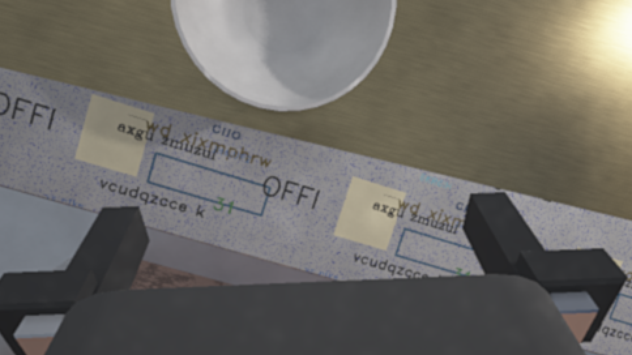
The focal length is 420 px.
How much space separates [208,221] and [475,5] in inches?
11.18

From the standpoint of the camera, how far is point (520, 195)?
1.233 ft

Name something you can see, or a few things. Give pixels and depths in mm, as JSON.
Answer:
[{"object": "bowl", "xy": [284, 15], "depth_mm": 331}]

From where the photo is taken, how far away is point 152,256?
103.9 cm

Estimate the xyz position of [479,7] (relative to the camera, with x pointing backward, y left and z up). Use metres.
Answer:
(-0.349, -0.135, 0.141)

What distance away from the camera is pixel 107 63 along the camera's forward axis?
0.328m

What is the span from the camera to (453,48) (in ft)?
1.155

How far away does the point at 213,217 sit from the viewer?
0.352 metres

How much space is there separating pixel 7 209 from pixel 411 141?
40.47 inches

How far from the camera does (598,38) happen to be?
36.3 centimetres

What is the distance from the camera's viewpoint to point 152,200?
0.346 metres

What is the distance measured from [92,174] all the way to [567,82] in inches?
15.91

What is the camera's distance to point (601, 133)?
0.375m

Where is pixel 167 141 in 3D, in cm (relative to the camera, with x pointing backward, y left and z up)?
(-34.0, 11.9, 2.9)

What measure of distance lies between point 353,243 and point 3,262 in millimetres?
1016
